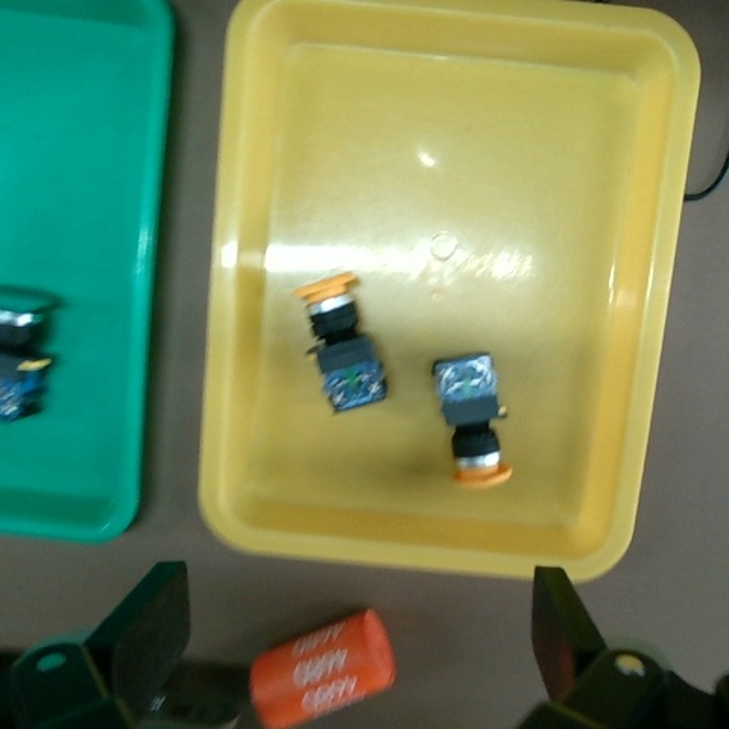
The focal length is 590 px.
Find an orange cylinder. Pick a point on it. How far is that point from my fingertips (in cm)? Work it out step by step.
Where the fingertips would meet: at (366, 580), depth ≈ 16.4 cm
Orange cylinder: at (322, 667), depth ≈ 36.0 cm
Ahead = object depth - fingertip depth = 36.0 - 16.4 = 19.6 cm
Right of the fingertips ≈ -4.0 cm
Down from the fingertips ≈ 12.6 cm
Total distance = √(ahead² + right² + down²) = √(19.6² + (-4.0)² + 12.6²) = 23.6 cm
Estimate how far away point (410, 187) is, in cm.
36.0
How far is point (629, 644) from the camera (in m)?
0.394
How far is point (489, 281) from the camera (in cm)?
36.7
